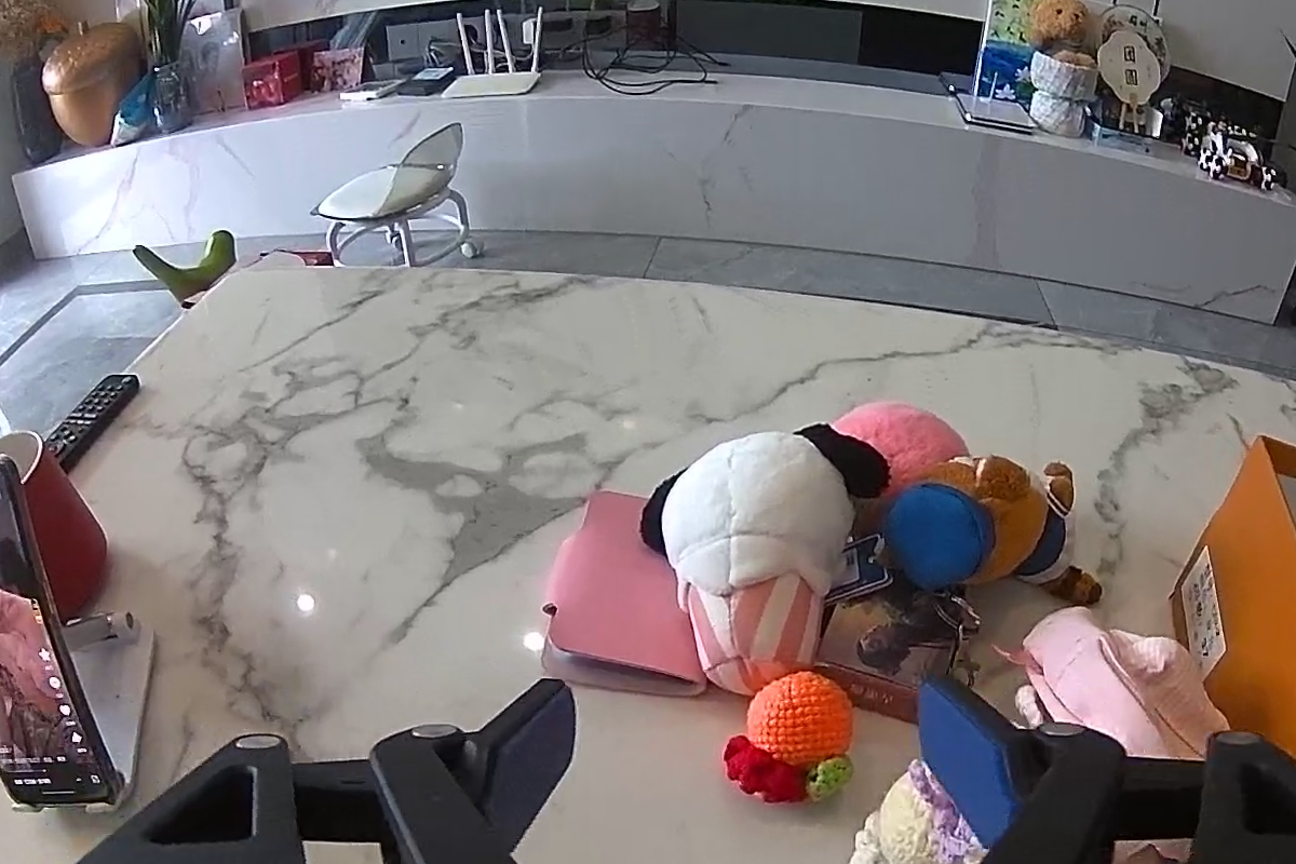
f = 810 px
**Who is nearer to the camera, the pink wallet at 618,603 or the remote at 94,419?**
pink wallet

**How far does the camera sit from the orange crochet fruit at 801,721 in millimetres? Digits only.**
288

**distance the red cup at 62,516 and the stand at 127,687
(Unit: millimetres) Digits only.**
106

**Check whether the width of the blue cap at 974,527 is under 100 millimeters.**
Yes

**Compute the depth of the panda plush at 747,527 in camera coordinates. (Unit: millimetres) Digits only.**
316

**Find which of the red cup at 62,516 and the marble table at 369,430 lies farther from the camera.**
marble table

